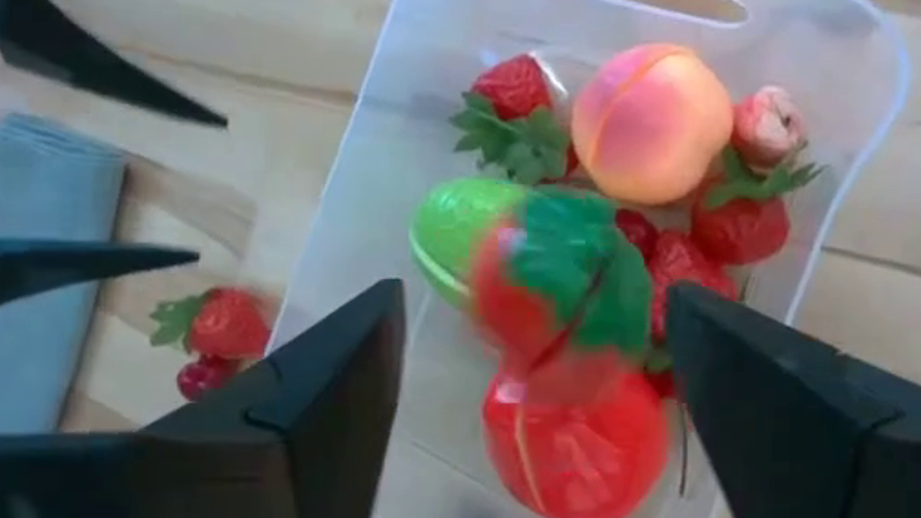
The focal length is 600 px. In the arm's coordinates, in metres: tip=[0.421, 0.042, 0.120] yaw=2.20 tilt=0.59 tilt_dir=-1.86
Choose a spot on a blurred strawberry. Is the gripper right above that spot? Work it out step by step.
Blurred strawberry: pixel (553, 283)
Where the gripper would land: (616, 291)
Gap right in the image ≈ -0.017 m
Gap up in the image ≈ 0.002 m
Image right, in the arm's axes = (cos(yaw), sin(yaw)) = (cos(2.20), sin(2.20)) = (-0.589, 0.808)
Image up, in the arm's axes = (-sin(yaw), cos(yaw)) = (-0.808, -0.589)
Move = gap right * image right + gap up * image up = -0.017 * (-0.589, 0.808) + 0.002 * (-0.808, -0.589) = (0.008, -0.015) m
Target = tip + move = (0.421, 0.042) + (0.008, -0.015) = (0.429, 0.027) m
Distance to move = sqrt(0.008^2 + (-0.015)^2) = 0.017 m
Lined up (within 0.02 m)? 0.017 < 0.02, so yes
